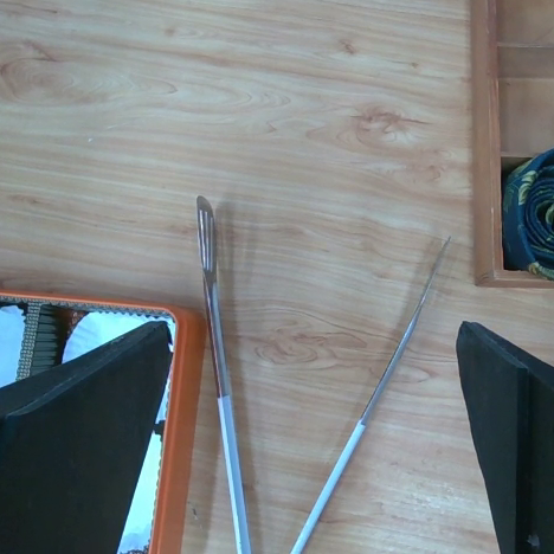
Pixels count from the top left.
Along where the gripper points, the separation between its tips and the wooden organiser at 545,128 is 10.4 inches.
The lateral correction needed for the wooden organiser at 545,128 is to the right.
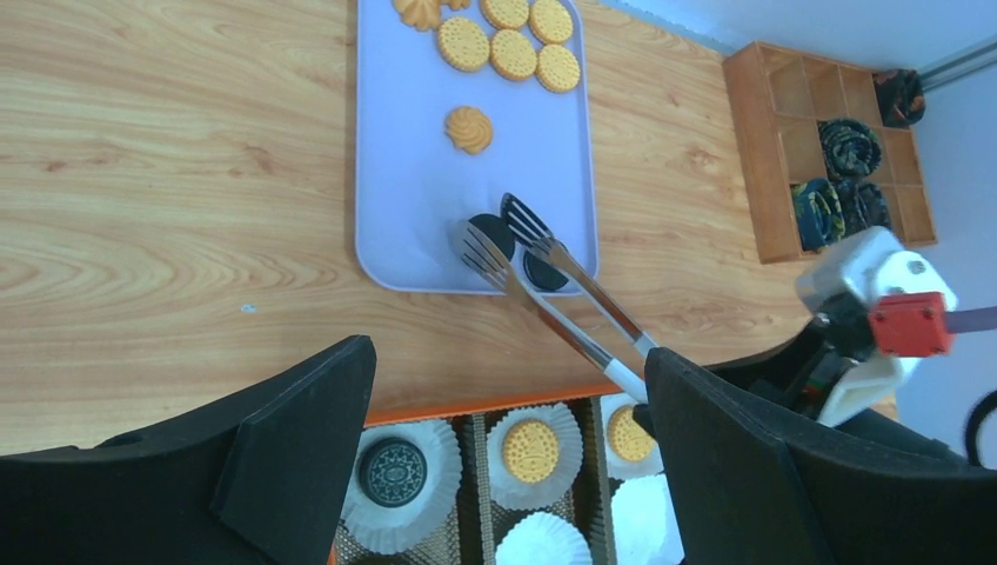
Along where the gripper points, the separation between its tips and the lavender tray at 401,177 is 9.6 inches.
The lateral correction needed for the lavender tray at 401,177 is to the left.
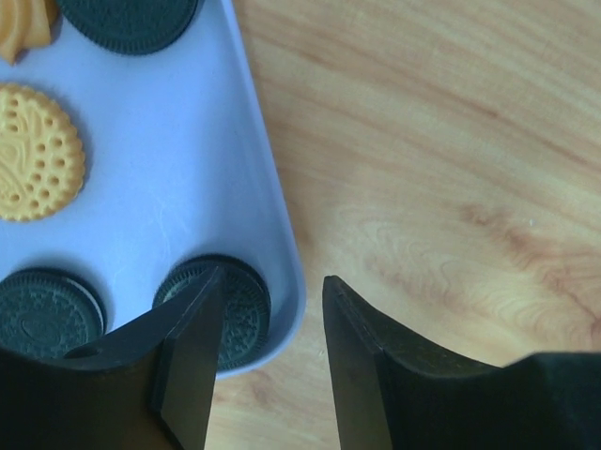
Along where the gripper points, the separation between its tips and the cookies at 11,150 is 1.0 inches.
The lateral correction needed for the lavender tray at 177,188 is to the left.
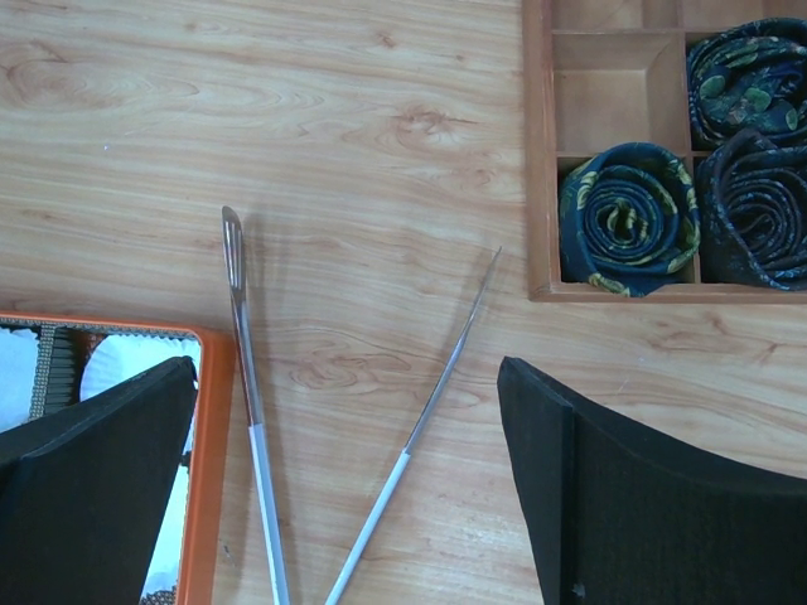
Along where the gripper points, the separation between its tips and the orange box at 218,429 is 3.2 inches.
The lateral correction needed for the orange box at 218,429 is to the left.
